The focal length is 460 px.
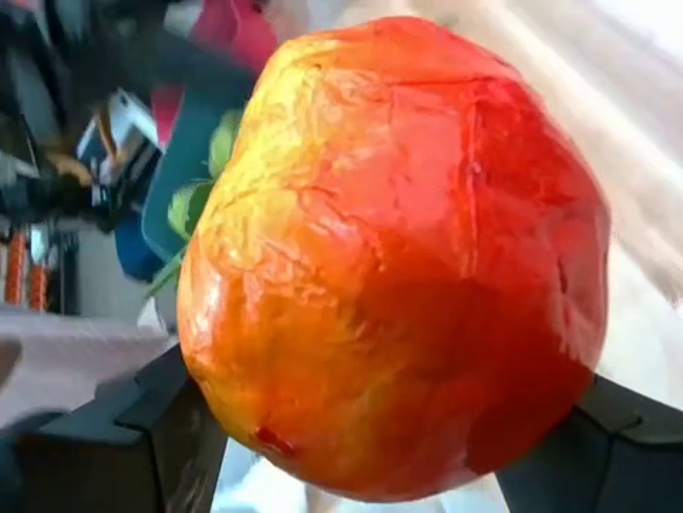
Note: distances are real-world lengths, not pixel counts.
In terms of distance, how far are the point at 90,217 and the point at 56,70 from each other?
657 millimetres

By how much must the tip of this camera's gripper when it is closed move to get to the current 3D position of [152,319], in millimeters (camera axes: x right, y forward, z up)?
(-1069, 2424, -339)

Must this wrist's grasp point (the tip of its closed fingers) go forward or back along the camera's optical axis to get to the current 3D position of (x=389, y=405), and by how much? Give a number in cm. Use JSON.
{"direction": "back", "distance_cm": 4.8}

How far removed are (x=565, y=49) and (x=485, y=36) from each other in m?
0.065

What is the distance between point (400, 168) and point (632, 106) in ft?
0.904

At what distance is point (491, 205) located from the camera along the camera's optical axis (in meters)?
0.062

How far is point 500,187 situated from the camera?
0.207 ft

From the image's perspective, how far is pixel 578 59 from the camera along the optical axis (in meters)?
0.303

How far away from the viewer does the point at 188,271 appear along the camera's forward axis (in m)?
0.072

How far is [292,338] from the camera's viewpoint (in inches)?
2.41

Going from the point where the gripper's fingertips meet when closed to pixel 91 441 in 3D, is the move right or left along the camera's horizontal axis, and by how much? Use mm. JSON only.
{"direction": "left", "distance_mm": 28}

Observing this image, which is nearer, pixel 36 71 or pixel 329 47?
pixel 329 47

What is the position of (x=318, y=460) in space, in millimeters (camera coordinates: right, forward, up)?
(-3, 66, -29)

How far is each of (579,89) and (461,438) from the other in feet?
0.974

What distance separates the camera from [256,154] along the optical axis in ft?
0.231

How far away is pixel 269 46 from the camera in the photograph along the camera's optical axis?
1.739 feet

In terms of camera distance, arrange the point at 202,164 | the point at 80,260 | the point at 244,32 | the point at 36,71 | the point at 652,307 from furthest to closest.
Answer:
the point at 80,260 > the point at 202,164 > the point at 244,32 > the point at 652,307 > the point at 36,71

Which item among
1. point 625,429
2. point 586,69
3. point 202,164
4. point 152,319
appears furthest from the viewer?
point 152,319

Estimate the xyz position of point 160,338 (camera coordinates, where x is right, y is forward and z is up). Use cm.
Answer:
(-94.9, 234.2, -42.8)

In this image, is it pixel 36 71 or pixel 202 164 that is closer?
pixel 36 71

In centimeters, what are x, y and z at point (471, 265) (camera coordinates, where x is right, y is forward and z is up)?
(1.6, 5.9, -0.1)

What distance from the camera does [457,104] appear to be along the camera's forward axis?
6.6 cm

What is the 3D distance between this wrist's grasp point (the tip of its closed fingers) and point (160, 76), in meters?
0.147

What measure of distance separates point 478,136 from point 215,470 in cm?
7.7

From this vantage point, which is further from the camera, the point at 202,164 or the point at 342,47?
the point at 202,164

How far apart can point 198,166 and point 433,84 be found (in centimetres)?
52.2

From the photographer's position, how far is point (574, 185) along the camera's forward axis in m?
0.069
